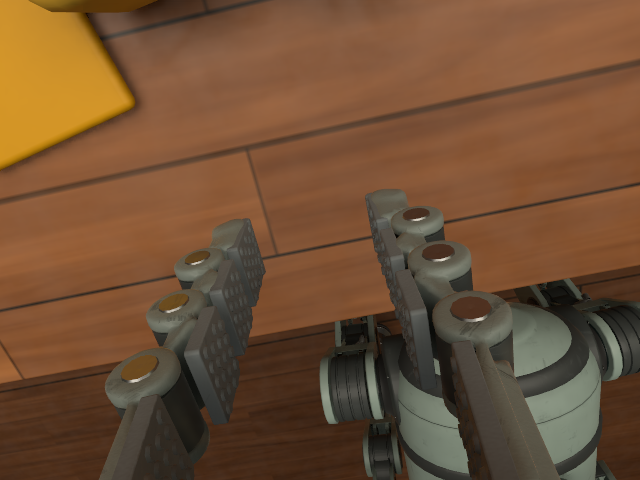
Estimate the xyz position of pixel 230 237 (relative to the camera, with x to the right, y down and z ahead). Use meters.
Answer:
(-0.028, -0.001, 0.149)

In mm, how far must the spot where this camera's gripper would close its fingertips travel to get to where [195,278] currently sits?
37

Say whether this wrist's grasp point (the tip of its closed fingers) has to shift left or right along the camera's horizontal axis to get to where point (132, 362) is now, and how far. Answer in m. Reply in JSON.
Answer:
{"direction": "left", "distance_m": 0.037}

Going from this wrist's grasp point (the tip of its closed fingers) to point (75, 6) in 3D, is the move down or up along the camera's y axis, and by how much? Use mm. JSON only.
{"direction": "up", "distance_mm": 112}

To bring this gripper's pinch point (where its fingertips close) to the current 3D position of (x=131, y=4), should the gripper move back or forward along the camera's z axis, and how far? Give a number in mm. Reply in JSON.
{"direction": "forward", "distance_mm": 113}

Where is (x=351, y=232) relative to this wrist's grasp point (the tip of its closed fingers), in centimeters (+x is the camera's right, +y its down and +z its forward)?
(2.7, -1.2, 22.0)

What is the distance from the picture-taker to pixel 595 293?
4.186 feet

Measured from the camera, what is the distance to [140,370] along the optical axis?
96 mm

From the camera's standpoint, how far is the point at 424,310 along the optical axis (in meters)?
0.096

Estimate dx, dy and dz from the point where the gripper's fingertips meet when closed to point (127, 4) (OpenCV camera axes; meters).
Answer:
(-0.104, -0.136, 0.108)

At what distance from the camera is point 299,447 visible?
1.515 meters

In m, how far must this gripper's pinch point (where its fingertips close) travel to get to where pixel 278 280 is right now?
0.242

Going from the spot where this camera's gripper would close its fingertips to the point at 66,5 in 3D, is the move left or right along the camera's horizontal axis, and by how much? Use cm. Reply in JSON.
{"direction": "left", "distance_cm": 11.1}

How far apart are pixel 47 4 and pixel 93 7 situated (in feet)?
0.088

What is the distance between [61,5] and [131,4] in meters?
0.063

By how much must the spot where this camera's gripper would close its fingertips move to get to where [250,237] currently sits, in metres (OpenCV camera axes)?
(-0.021, -0.007, 0.009)

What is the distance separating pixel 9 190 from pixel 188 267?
0.293m

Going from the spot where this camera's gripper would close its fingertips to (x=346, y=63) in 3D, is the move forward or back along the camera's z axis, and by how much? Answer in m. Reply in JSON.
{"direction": "forward", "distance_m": 0.166}

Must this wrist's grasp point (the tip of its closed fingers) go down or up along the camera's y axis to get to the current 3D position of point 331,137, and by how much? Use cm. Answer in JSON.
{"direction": "up", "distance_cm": 8.0}

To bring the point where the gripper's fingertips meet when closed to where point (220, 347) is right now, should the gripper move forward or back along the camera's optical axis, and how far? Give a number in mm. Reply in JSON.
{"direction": "back", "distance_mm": 38}
